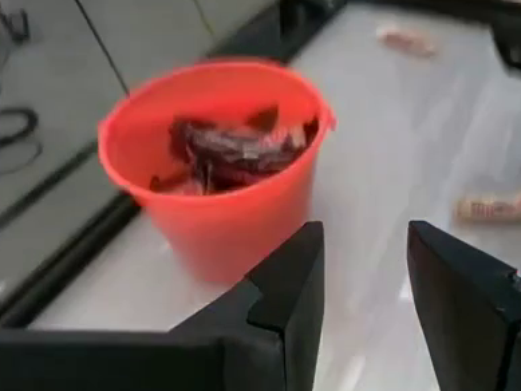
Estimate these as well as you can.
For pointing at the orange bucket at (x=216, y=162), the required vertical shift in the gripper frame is down.
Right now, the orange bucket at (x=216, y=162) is 20 cm from the gripper tips.
